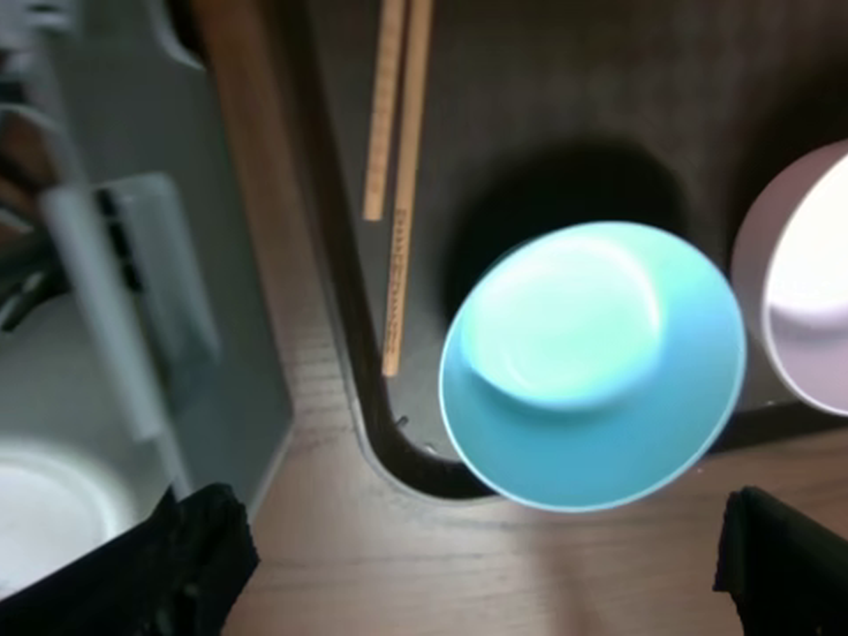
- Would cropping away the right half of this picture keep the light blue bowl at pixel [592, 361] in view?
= no
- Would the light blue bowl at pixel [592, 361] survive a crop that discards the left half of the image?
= yes
